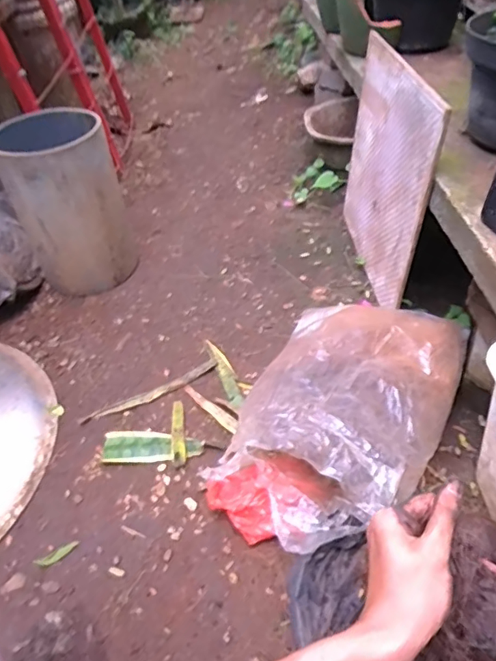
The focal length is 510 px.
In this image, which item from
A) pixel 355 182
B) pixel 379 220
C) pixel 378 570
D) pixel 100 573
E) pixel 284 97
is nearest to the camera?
pixel 378 570

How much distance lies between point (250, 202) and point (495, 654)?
1148mm

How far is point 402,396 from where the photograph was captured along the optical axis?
26.10 inches

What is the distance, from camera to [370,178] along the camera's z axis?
1.018m

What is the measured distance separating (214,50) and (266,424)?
203.6 cm

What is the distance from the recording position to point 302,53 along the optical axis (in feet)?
6.210

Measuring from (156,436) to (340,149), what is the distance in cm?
85.7

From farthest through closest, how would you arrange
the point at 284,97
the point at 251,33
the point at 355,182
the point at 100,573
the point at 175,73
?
the point at 251,33, the point at 175,73, the point at 284,97, the point at 355,182, the point at 100,573

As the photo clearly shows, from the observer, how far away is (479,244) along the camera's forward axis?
627mm

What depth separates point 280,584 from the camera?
65.1cm

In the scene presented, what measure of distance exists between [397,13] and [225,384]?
888 mm

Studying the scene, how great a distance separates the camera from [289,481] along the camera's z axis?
69.9 centimetres

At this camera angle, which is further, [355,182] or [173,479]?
[355,182]

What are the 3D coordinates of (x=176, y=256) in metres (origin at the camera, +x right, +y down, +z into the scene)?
(-0.169, -0.176, 1.204)

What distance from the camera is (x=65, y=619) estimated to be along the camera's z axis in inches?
25.31

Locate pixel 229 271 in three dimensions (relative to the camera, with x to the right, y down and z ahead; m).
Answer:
(-0.041, -0.132, 1.135)

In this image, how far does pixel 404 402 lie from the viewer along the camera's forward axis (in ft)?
2.169

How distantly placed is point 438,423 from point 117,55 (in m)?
2.029

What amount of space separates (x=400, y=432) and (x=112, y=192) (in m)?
0.752

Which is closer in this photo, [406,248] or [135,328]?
[406,248]

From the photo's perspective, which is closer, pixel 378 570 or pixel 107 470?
pixel 378 570

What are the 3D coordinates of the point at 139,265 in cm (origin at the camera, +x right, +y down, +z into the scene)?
(-25.2, -15.0, 117.8)

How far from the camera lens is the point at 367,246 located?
3.459ft
